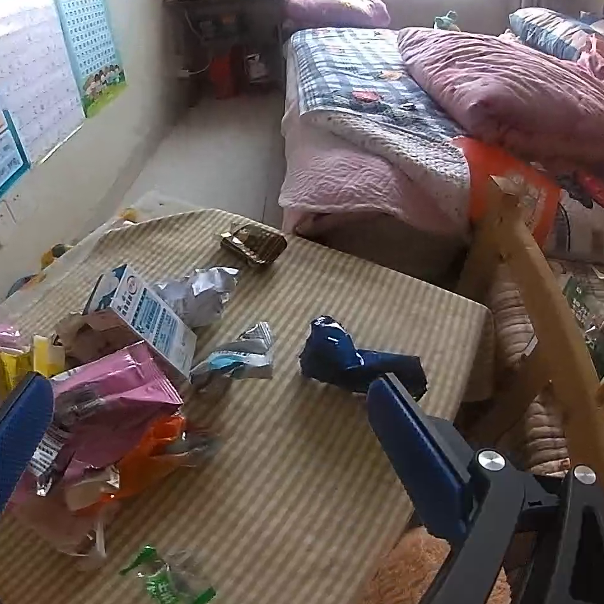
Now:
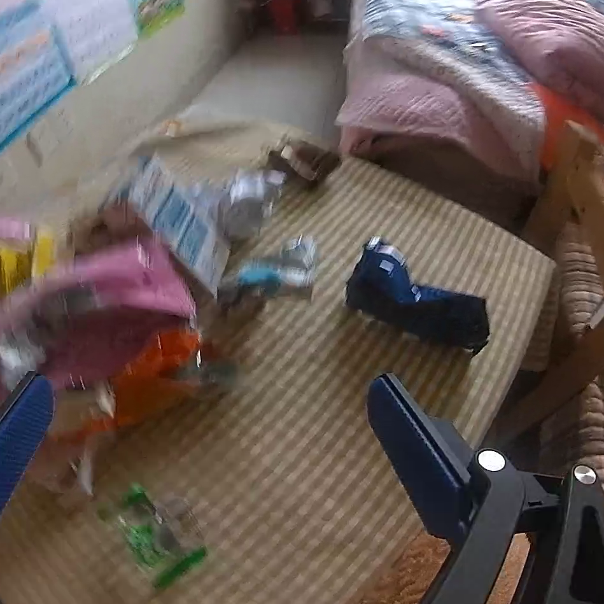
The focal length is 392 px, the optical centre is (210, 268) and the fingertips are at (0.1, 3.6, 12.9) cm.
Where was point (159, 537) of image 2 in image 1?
[173, 582]
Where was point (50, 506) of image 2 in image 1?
[70, 571]
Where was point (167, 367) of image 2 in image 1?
[158, 444]
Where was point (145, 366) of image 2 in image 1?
[142, 447]
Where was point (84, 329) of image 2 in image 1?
[91, 423]
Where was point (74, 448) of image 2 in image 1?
[88, 521]
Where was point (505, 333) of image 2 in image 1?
[443, 379]
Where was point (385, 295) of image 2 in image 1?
[334, 363]
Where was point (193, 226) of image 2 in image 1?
[165, 321]
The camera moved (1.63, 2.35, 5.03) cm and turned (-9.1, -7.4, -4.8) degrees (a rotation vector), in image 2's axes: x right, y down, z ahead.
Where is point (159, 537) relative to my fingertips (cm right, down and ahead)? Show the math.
In image 1: (173, 582)
Lens distortion: too large to triangulate
Depth ≈ 18.9 cm
Right of the camera ≈ -3.0 cm
Down from the camera ≈ 15.8 cm
From the fingertips = (right, down, depth) - fingertips = (-3.0, 15.8, 18.9) - (0.1, 3.6, 12.9) = (-3.1, 12.2, 6.0) cm
Between the fingers? no
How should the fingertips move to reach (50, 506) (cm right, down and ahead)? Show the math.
In image 1: (70, 571)
Lens distortion: too large to triangulate
Depth ≈ 22.8 cm
Right of the camera ≈ -11.6 cm
Down from the camera ≈ 17.3 cm
From the fingertips = (right, down, depth) - fingertips = (-11.6, 17.3, 22.8) - (0.1, 3.6, 12.9) = (-11.7, 13.7, 9.9) cm
Between the fingers? no
